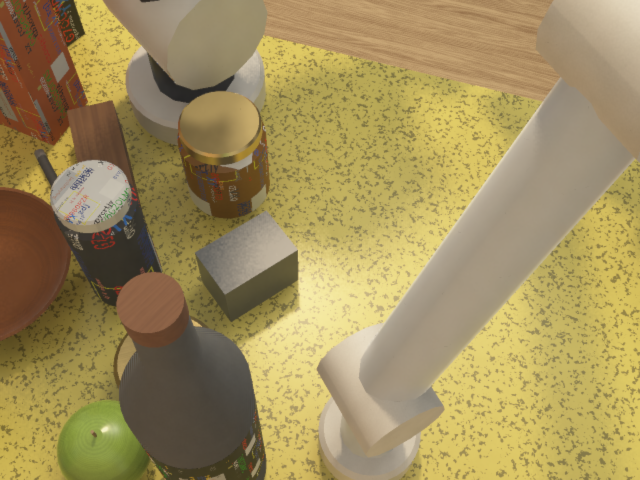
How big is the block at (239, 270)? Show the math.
Real size ≈ 8.2 cm
Endpoints: (208, 290), (289, 239)
Apparent size = √((289 - 208)² + (290 - 239)²) = 96 px
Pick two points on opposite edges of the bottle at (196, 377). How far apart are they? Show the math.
Real size ≈ 7.3 cm
Endpoints: (119, 391), (248, 368)
Apparent size = √((248 - 119)² + (391 - 368)²) = 131 px
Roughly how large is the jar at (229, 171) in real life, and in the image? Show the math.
Real size ≈ 11.6 cm
Endpoints: (210, 92), (240, 216)
Apparent size = √((240 - 210)² + (216 - 92)²) = 128 px
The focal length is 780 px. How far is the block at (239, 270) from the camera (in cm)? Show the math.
Distance = focal length · real size / apparent size = 780 · 8.2 / 96 = 66.6 cm
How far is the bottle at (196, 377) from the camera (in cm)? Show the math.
Distance = focal length · real size / apparent size = 780 · 7.3 / 131 = 43.5 cm
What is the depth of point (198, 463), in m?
0.451
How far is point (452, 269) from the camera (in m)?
0.393
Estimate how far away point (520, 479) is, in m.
0.606
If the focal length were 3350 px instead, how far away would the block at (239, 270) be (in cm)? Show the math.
Distance = focal length · real size / apparent size = 3350 · 8.2 / 96 = 286.1 cm
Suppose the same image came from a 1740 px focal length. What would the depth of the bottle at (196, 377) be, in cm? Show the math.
Distance = focal length · real size / apparent size = 1740 · 7.3 / 131 = 97.0 cm
